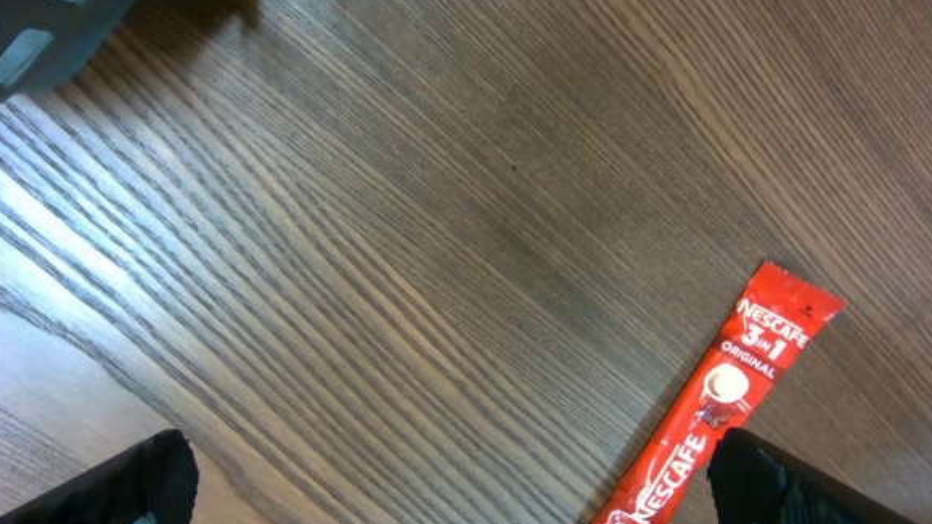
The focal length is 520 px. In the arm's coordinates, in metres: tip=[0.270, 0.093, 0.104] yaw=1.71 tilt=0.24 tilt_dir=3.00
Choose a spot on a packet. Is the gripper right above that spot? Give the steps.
Packet: pixel (784, 309)
Spot straight below the gripper: (434, 290)
Error right in the image ~ 0.146 m
Error up in the image ~ -0.007 m
Image right, in the arm's axes = (cos(yaw), sin(yaw)) = (cos(1.71), sin(1.71)) = (-0.139, 0.990)
Image up, in the arm's axes = (-sin(yaw), cos(yaw)) = (-0.990, -0.139)
Move = error right * image right + error up * image up = 0.146 * (-0.139, 0.990) + (-0.007) * (-0.990, -0.139) = (-0.013, 0.146) m
New position = tip + move = (0.270, 0.093) + (-0.013, 0.146) = (0.257, 0.239) m
Length of the move = sqrt((-0.013)**2 + 0.146**2) = 0.147 m
Lined up (within 0.02 m)? 0.147 >= 0.02, so no
